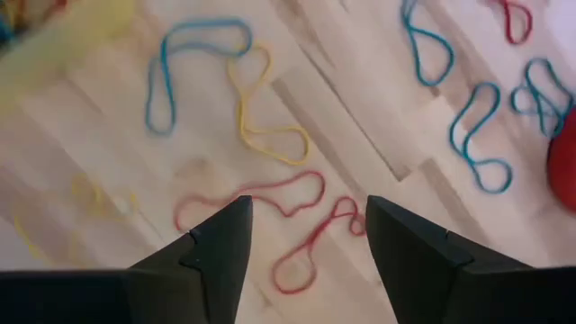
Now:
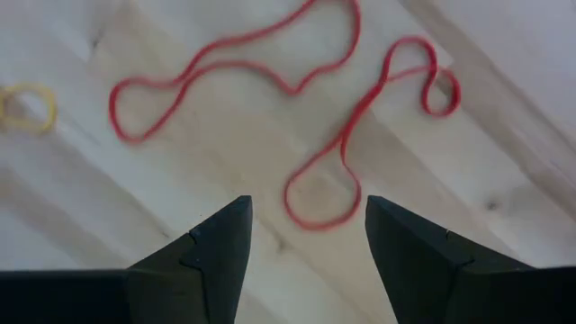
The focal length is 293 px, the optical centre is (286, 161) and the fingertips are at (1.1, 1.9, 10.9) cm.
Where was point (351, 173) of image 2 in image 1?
[312, 262]
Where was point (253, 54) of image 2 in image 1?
[270, 194]
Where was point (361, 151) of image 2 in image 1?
[319, 252]
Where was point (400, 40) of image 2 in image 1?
[342, 198]
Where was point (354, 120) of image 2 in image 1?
[317, 234]
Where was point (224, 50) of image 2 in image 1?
[254, 190]
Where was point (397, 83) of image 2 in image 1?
[339, 218]
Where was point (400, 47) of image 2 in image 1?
[342, 201]
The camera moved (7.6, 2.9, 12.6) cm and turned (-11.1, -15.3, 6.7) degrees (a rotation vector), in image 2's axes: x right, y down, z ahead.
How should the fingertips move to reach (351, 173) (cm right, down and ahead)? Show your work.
Match in image 1: (312, 262)
Lens distortion: small
With the camera's turn undone = (312, 262) rotated by (11.1, 15.3, -6.7) degrees = (400, 198)
Parallax in x = 400 − 351 = 49 px
Pixels from centre = 400 − 286 = 114 px
Depth = (focal length × move right − pixels from centre × move ahead) / parallax = (293 × 7.6 − 114 × 12.6) / 49 = (2226.8 − 1436.4) / 49 = 790.4 / 49 = 16.1 cm
Right of the camera = (x − centre x) × depth / focal length = (351 − 286) × 16.1 / 293 = 3.6 cm
Down from the camera = (y − centre y) × depth / focal length = (173 − 161) × 16.1 / 293 = 0.7 cm
Offset = (right, down, depth) − fingertips = (3.6, 0.7, 16.1) − (1.1, 1.9, 10.9) = (2.5, -1.2, 5.2) cm
Is that point where the fingertips would close? no
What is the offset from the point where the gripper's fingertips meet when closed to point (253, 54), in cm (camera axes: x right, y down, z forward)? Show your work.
Match in image 1: (270, 194)
Lens distortion: small
With the camera's turn undone = (270, 194) rotated by (11.1, 15.3, -6.7) degrees = (350, 134)
Parallax in x = 350 − 253 = 97 px
Pixels from centre = 350 − 286 = 64 px
Depth = (focal length × move right − pixels from centre × move ahead) / parallax = (293 × 7.6 − 64 × 12.6) / 97 = (2226.8 − 806.4) / 97 = 1420.4 / 97 = 14.6 cm
Right of the camera = (x − centre x) × depth / focal length = (253 − 286) × 14.6 / 293 = -1.6 cm
Down from the camera = (y − centre y) × depth / focal length = (54 − 161) × 14.6 / 293 = -5.3 cm
Offset = (right, down, depth) − fingertips = (-1.6, -5.3, 14.6) − (1.1, 1.9, 10.9) = (-2.7, -7.2, 3.7) cm
Is that point where the fingertips would close? no
